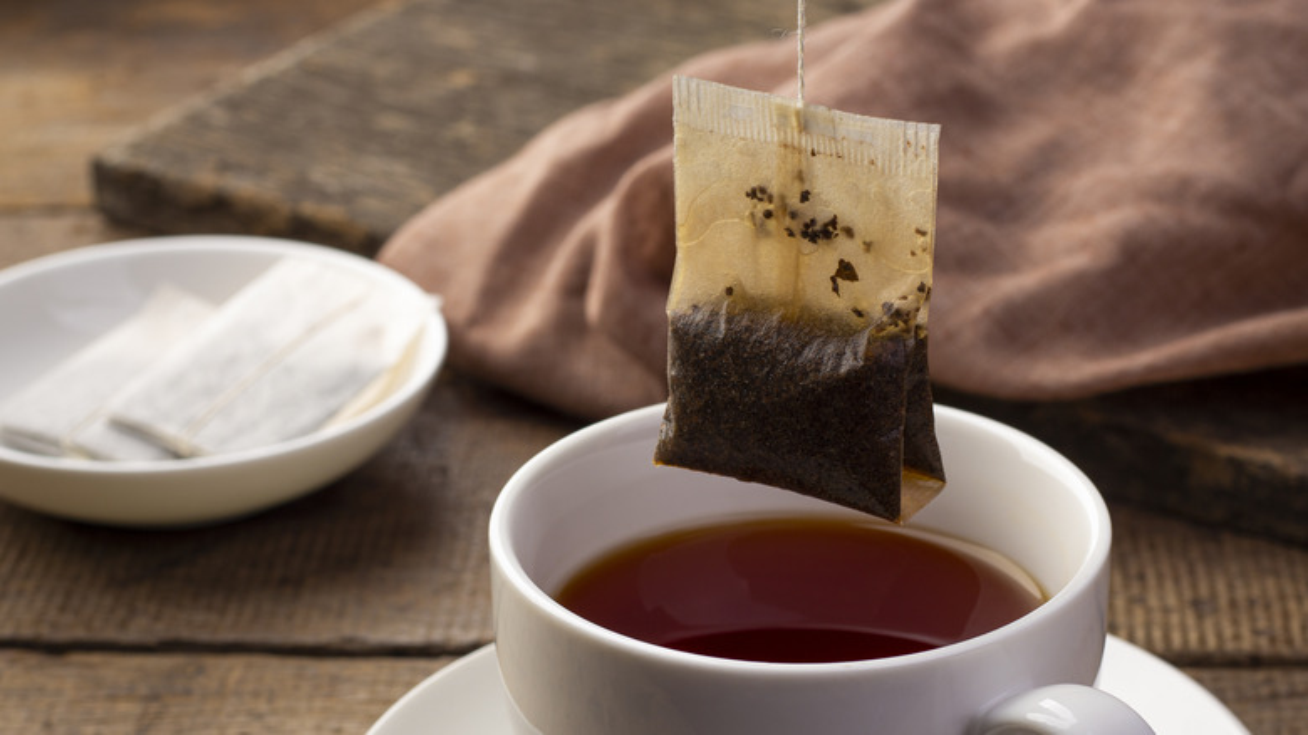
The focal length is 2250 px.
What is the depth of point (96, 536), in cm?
46.2
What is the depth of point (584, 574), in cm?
35.4
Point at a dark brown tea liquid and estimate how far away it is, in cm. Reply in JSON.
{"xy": [800, 589], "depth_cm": 35.5}
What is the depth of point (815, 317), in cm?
31.2
